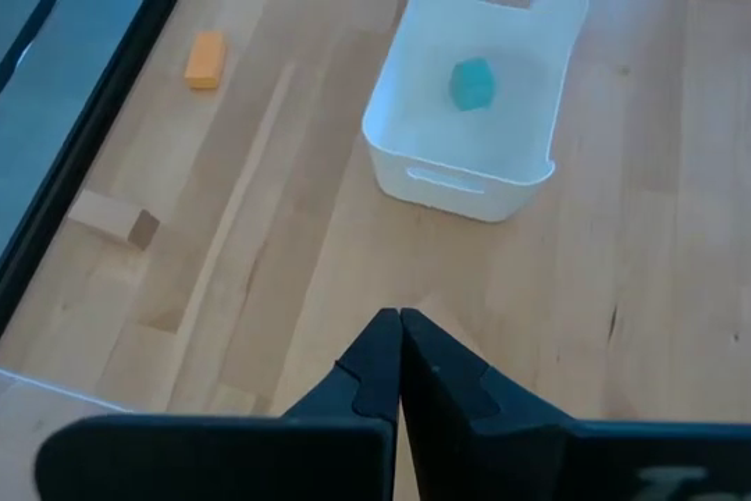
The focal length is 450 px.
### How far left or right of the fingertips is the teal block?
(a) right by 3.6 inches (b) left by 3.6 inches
(a) right by 3.6 inches

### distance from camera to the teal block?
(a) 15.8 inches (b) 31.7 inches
(a) 15.8 inches

